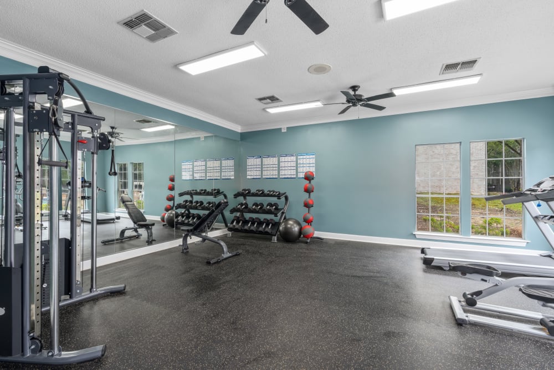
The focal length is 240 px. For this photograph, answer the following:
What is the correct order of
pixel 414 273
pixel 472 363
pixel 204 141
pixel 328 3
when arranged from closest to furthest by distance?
pixel 472 363
pixel 328 3
pixel 414 273
pixel 204 141

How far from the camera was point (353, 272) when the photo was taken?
330 cm

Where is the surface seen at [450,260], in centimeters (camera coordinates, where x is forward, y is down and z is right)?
(303, 94, 217)

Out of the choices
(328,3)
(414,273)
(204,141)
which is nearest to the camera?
(328,3)

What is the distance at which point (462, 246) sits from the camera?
4.32 m

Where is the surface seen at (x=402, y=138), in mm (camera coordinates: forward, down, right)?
(4828, -927, 2499)

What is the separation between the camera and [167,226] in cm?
472

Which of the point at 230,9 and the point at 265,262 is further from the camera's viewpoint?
the point at 265,262

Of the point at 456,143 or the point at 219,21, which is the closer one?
the point at 219,21

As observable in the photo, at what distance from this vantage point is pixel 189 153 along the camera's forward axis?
5.11 m

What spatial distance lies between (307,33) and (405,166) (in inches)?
134

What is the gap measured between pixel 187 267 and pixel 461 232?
4694mm

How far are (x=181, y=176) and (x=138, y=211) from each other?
1.10m

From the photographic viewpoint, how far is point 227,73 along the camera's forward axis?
3.38 meters

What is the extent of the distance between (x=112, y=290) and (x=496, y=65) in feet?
17.4

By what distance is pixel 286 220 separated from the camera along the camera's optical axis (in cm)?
518

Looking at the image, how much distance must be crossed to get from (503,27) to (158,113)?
480 cm

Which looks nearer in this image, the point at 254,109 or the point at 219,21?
the point at 219,21

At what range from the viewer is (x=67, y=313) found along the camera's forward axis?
7.12 ft

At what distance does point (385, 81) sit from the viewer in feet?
11.9

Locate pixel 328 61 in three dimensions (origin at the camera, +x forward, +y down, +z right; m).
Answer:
(3.04, -1.55, 0.64)

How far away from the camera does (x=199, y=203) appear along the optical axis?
16.9 ft

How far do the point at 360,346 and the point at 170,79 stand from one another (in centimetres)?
395
